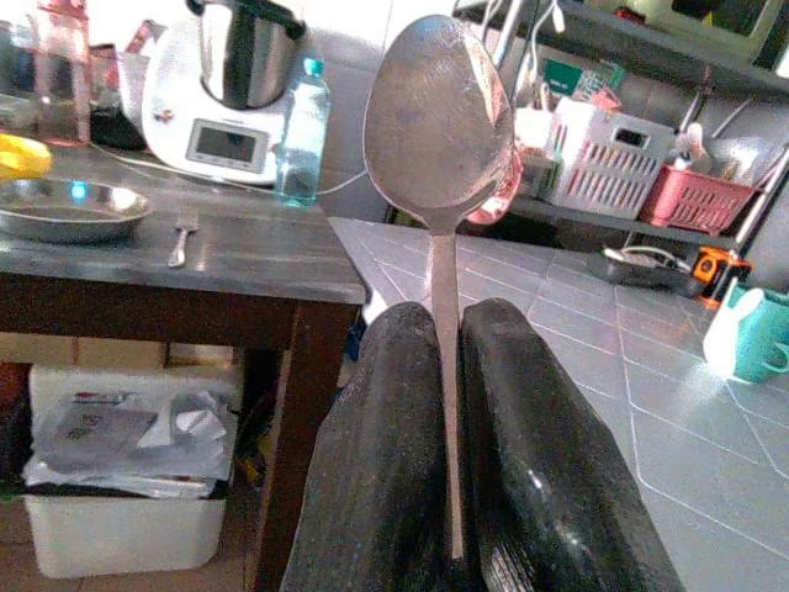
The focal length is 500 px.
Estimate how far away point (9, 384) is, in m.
1.003
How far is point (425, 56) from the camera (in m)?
0.131
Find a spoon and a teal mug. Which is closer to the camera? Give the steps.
Spoon: pixel (439, 112), depth ~ 12.9 cm
Teal mug: pixel (755, 336), depth ~ 53.2 cm
Depths: 12.9 < 53.2
Closer: spoon
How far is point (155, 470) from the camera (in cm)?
85.3
